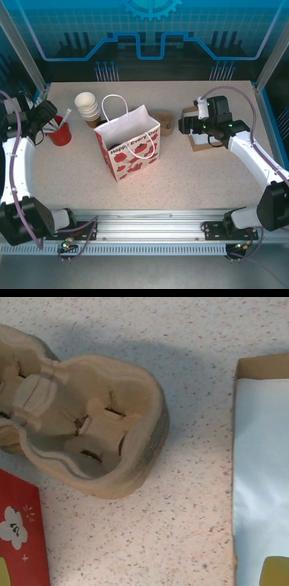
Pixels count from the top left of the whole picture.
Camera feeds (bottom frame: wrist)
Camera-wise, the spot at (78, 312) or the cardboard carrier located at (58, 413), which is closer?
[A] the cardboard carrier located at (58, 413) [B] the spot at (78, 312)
A
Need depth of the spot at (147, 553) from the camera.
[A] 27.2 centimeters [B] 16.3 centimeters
A
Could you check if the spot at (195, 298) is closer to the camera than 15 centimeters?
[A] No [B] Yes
A
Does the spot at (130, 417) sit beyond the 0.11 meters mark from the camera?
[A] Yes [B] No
A
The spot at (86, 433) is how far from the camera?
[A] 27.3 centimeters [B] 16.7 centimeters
A
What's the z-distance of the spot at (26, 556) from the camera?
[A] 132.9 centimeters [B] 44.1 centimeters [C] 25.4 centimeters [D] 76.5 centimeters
C
